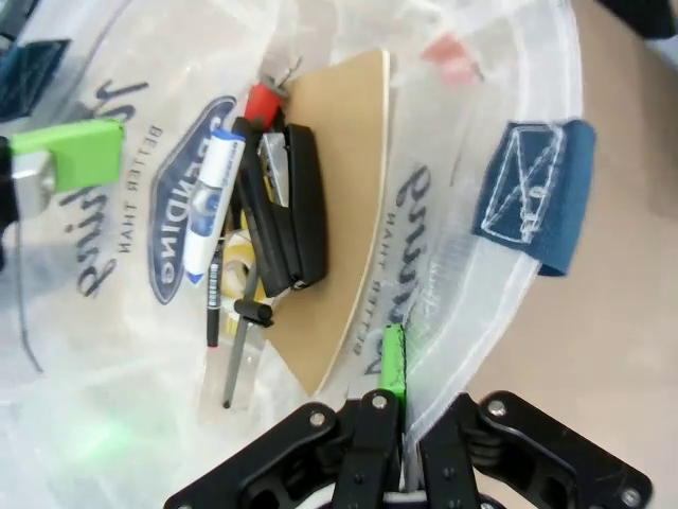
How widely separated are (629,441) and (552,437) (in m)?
0.42

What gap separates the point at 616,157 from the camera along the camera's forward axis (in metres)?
0.30

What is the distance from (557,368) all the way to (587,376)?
4.2cm

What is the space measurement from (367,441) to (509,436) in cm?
3.7

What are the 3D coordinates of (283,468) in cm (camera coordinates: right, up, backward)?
(-1.3, -5.1, -8.8)

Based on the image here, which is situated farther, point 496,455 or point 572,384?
point 572,384

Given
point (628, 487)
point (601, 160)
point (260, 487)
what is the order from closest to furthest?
point (628, 487) < point (260, 487) < point (601, 160)

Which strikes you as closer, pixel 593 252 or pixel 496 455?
pixel 496 455

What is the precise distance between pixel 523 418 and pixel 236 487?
0.07 metres

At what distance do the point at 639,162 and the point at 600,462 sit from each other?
381 mm

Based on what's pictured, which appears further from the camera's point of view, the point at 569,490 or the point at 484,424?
the point at 484,424

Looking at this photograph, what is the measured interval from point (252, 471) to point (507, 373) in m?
0.32

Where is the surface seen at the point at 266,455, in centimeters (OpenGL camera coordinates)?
(-1.6, -4.7, -8.7)

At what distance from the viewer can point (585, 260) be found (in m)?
0.32

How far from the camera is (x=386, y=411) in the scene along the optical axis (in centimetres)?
9.6

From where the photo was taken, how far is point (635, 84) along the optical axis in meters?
0.29

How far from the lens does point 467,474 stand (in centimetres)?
7.2

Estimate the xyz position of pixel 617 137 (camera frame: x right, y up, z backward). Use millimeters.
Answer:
(289, 131, -302)

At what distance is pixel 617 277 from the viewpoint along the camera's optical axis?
12.42 inches

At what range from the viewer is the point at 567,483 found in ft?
0.22

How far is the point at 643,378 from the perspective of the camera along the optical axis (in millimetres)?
319

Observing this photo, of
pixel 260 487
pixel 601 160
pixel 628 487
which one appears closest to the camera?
pixel 628 487

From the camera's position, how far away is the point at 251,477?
0.08 m
